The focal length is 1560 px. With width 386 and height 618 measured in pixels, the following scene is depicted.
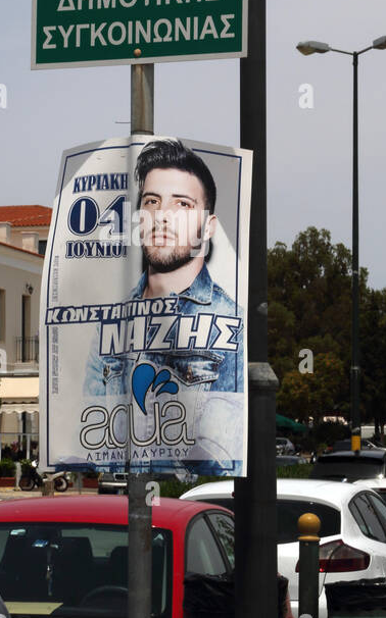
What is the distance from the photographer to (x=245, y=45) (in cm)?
444

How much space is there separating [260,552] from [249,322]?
0.82 m

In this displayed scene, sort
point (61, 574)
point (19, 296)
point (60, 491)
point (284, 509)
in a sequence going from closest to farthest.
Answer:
point (61, 574) → point (284, 509) → point (60, 491) → point (19, 296)

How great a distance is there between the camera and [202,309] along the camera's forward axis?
4.35m

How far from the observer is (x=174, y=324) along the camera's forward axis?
14.2 ft

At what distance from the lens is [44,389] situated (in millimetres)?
4368

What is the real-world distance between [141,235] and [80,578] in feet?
11.9

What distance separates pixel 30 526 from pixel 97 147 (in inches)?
152

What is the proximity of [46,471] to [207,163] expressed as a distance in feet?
3.32

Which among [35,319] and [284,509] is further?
[35,319]

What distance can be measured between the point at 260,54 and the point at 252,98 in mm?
189

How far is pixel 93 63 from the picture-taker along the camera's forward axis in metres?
4.49

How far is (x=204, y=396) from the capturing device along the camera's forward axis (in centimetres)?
429

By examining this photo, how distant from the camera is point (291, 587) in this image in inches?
446

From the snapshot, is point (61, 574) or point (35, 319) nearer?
point (61, 574)

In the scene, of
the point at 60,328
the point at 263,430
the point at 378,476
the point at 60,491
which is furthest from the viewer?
the point at 60,491

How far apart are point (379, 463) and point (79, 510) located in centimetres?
1379

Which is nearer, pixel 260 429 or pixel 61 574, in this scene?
pixel 260 429

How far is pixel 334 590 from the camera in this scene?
223 inches

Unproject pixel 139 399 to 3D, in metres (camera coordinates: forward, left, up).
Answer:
(4.26, 0.15, -0.25)

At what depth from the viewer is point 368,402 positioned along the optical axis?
77537 millimetres

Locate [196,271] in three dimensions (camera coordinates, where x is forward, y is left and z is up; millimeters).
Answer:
(4375, -10, 105)

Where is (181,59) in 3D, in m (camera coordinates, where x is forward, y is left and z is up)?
(4.44, 0.03, 0.71)
